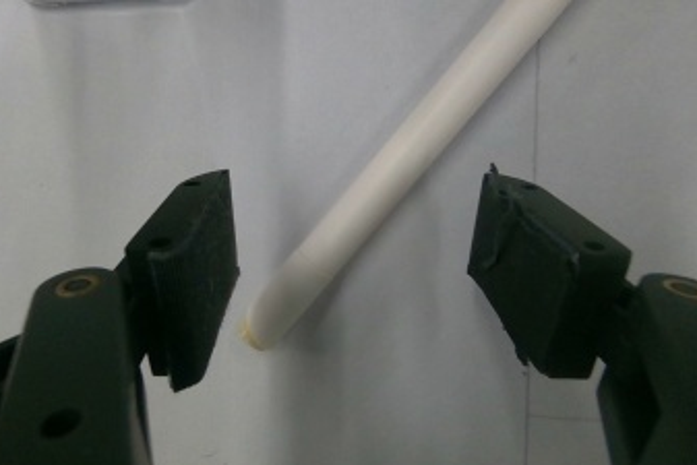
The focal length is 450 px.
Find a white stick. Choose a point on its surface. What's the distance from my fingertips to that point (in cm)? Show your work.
Where the fingertips would meet: pixel (344, 228), depth ≈ 10.8 cm
White stick: pixel (338, 242), depth ≈ 11.6 cm
Ahead = object depth - fingertip depth = 11.6 - 10.8 = 0.8 cm
Right of the fingertips ≈ -0.1 cm
Down from the fingertips ≈ 0.3 cm
Straight-line distance = √(ahead² + right² + down²) = √(0.8² + (-0.1)² + 0.3²) = 0.9 cm
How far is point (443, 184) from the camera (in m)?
0.121
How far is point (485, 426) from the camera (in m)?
0.120
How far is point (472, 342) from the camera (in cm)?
12.1
